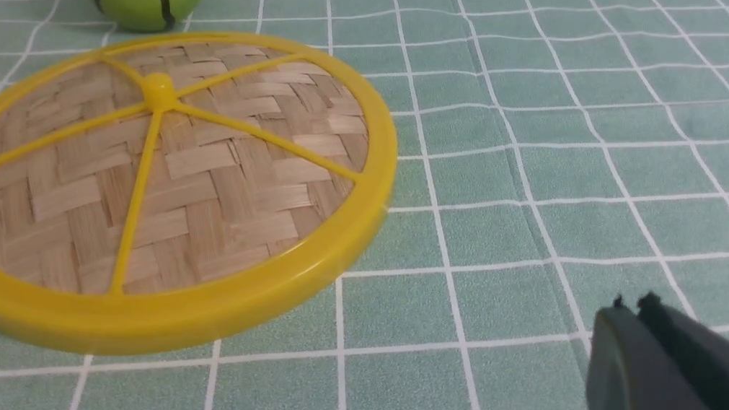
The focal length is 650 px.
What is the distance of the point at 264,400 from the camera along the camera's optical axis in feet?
0.802

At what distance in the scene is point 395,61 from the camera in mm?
415

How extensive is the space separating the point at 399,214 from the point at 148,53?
178 millimetres

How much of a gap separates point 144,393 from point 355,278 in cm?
9.5

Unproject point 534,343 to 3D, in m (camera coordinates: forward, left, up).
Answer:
(0.261, -0.068, -0.055)

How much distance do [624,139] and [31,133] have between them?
30.3 cm

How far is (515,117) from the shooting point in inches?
14.61

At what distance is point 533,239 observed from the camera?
30.2 cm

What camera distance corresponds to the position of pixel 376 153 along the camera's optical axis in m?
0.317

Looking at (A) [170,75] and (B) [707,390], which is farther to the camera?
(A) [170,75]

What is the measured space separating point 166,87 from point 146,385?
0.445 ft

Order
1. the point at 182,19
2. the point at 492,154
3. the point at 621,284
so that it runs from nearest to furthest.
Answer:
the point at 621,284 < the point at 492,154 < the point at 182,19

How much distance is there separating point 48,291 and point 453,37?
11.61 inches

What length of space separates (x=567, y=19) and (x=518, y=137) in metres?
0.148

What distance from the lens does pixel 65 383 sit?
9.88 inches

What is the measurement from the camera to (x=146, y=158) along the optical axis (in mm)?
291

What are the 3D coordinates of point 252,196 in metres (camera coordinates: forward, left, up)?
(0.283, 0.049, 0.004)

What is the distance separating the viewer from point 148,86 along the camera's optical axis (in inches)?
12.06

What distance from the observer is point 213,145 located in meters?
0.299

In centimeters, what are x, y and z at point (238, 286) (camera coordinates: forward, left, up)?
(25.8, 4.9, -3.2)

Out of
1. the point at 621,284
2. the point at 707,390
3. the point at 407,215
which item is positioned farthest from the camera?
the point at 407,215

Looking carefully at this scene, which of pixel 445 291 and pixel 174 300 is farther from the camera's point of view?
pixel 445 291

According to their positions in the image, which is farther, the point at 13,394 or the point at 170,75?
the point at 170,75
